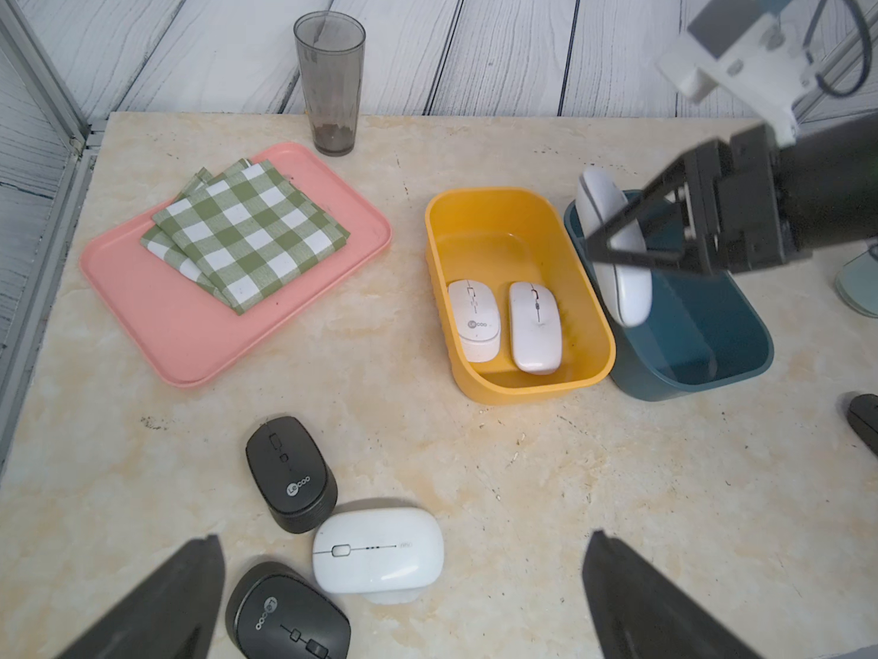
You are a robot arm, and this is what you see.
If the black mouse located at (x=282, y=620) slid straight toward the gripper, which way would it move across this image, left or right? Right.
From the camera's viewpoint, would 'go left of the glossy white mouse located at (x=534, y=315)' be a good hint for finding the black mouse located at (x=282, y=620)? Yes.
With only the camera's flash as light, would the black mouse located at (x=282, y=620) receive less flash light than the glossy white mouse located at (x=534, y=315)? No.
